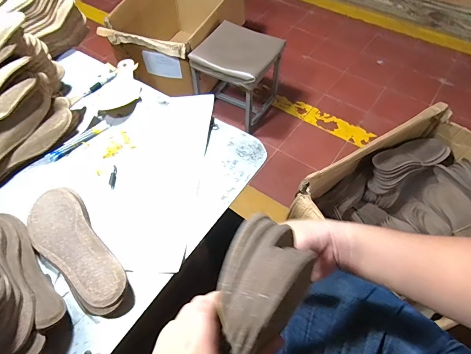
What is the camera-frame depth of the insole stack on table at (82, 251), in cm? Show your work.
Edges: (40, 195), (111, 312)
Actual size parallel to the image plane ≈ 21.1 cm
Size in the image = √((111 - 40)² + (312 - 195)²) = 137 px
Focal length ≈ 310 px
Depth = focal length × actual size / size in the image = 310 × 21.1 / 137 = 47.7 cm
